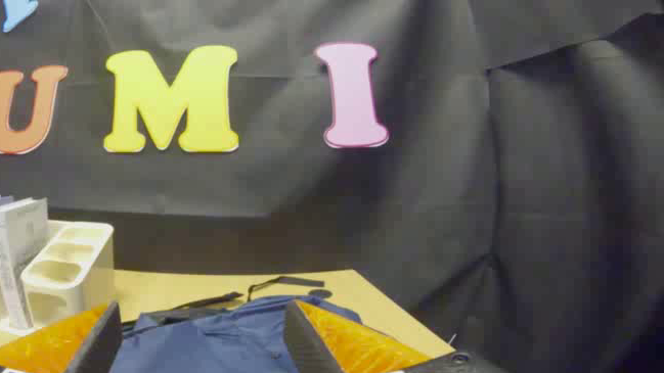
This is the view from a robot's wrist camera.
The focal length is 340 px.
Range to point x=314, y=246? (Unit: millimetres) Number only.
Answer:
848
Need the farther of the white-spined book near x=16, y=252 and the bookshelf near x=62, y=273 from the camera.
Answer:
bookshelf
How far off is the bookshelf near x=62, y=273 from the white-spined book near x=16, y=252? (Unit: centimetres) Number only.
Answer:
8.7
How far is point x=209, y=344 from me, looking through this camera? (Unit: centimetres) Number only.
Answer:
39.3
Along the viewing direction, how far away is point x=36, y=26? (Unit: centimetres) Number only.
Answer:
62.2
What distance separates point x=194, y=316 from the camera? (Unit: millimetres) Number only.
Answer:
469
